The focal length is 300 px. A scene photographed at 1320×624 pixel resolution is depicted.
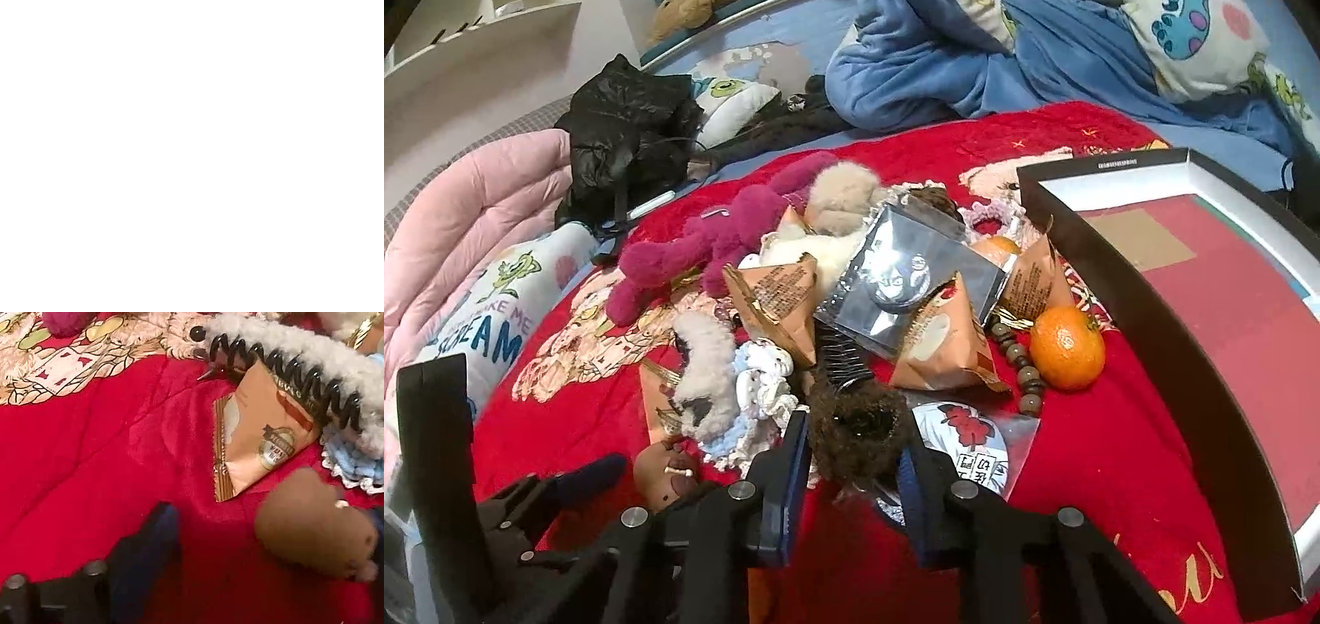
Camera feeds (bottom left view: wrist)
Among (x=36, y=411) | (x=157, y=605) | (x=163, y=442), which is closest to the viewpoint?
(x=157, y=605)

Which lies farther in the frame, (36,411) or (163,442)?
(36,411)

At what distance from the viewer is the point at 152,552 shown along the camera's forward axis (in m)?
0.092

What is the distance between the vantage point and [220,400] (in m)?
0.151

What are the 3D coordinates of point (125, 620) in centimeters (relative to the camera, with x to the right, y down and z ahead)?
(-2.0, 4.1, 7.4)

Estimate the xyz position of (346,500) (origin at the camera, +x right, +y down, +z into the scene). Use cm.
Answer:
(6.3, 1.5, 11.3)

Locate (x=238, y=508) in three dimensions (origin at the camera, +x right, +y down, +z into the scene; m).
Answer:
(0.018, 0.016, 0.119)

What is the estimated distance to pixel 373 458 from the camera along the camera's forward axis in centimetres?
9.8

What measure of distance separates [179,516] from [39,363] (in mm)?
164

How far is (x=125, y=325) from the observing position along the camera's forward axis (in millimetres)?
212

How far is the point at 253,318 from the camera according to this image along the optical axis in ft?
0.480

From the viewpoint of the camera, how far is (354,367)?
0.102 m

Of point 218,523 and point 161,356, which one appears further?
point 161,356

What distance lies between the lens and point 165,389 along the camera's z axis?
162 mm

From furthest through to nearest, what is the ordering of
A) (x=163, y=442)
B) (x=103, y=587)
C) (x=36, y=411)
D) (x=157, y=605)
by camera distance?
(x=36, y=411) → (x=163, y=442) → (x=157, y=605) → (x=103, y=587)

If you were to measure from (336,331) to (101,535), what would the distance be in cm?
16.6

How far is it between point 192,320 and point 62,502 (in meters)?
0.155

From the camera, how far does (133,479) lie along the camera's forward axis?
0.434ft

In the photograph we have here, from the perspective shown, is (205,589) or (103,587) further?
(205,589)

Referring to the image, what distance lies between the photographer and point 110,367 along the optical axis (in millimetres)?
180

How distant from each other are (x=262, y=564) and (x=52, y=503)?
9.5 cm

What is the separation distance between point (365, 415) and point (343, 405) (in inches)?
0.42

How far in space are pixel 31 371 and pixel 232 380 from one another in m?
0.147
